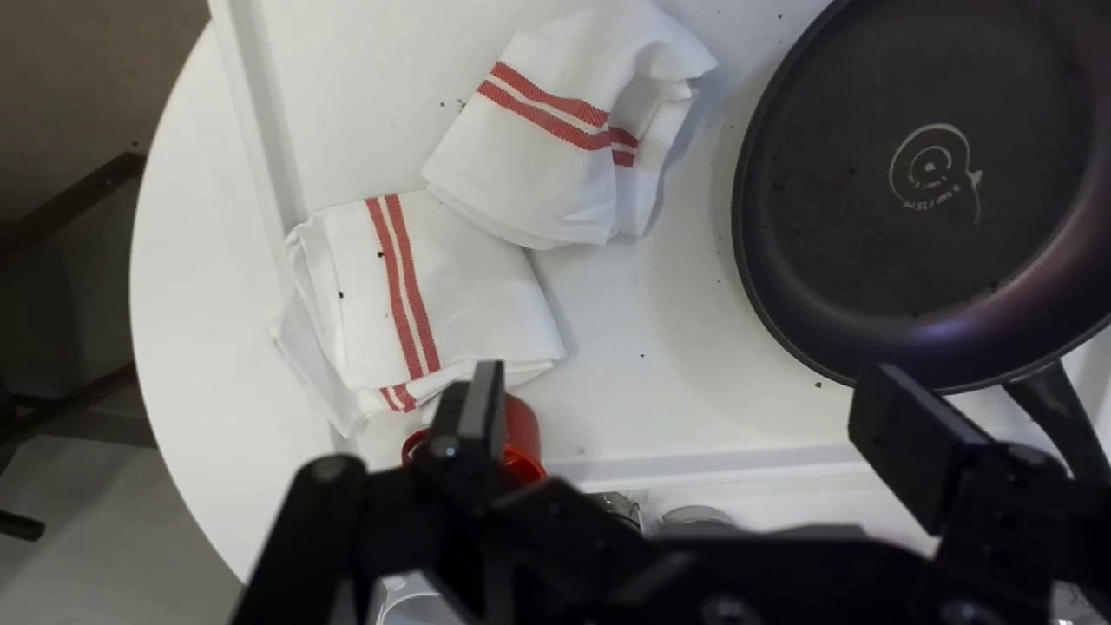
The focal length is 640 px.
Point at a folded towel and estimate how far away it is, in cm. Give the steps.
Position in the image: (473, 287)
Endpoints: (276, 343), (529, 262)
Size in pixels = √((529 - 276)² + (343 - 262)²) = 266 px
True size ≈ 19.0 cm
Depth = focal length · true size / size in pixels = 640 · 19.0 / 266 = 45.7 cm
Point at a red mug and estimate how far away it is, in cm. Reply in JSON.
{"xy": [522, 425], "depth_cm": 50.0}
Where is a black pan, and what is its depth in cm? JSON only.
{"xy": [921, 192], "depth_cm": 46.5}
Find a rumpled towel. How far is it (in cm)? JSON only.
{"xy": [537, 165], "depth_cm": 40.7}
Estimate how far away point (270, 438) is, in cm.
55.9
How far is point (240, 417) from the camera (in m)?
0.550
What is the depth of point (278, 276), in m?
0.463
